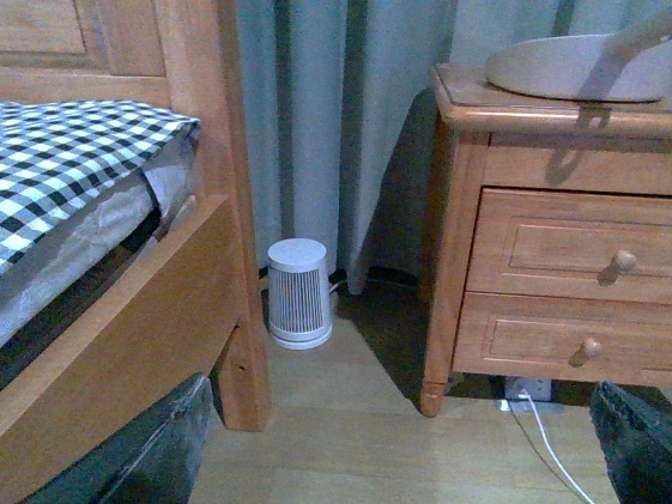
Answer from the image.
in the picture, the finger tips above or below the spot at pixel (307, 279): below
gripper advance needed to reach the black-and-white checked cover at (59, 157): 24.8 cm
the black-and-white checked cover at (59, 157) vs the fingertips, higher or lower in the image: higher
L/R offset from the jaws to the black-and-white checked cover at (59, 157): left 21.1 cm
